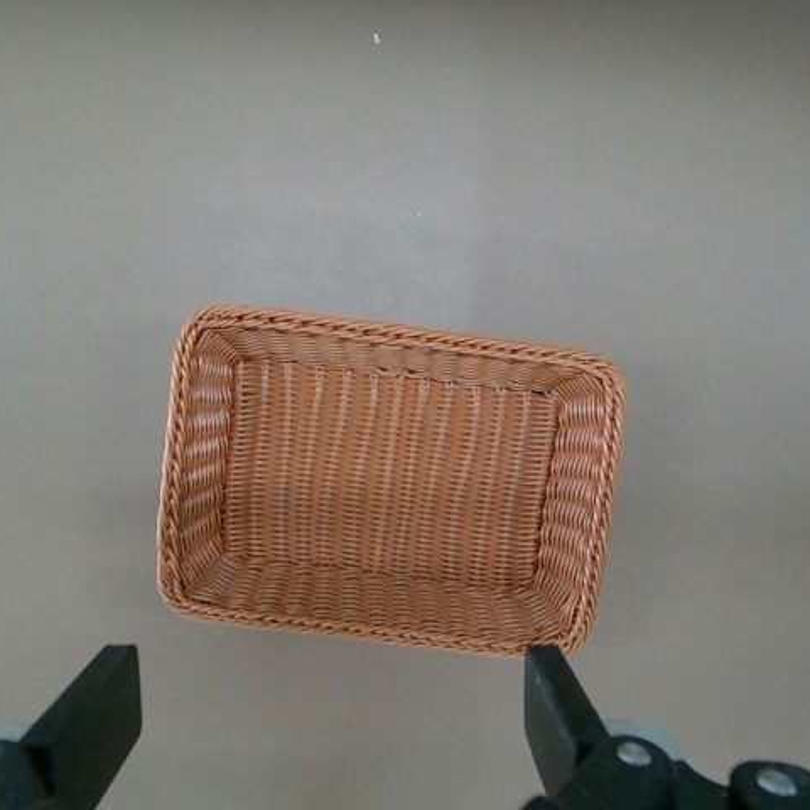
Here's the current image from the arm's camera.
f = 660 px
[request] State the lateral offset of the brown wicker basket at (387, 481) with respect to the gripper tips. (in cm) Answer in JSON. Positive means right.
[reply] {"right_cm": 2.0}
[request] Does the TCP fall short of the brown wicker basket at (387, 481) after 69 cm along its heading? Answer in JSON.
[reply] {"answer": false}
